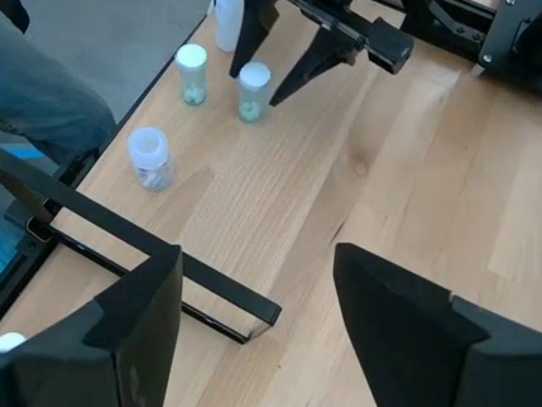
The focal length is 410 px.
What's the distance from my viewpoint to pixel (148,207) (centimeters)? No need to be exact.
Depth: 36 cm.
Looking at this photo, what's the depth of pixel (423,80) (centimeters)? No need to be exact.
About 51 cm from the camera.
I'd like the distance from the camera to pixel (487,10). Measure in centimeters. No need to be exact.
Looks like 54 cm.
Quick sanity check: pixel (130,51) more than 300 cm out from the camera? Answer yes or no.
No
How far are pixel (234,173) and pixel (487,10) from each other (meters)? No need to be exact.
It comes to 0.41 m.
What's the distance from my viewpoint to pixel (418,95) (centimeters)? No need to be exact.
50 cm.
